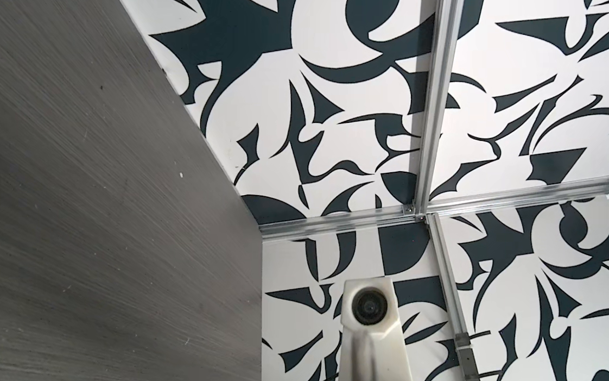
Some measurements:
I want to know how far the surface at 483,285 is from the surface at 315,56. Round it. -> ~62 cm.
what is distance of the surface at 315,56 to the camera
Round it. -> ~59 cm.
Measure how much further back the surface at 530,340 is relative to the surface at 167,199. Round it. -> ~23 cm.
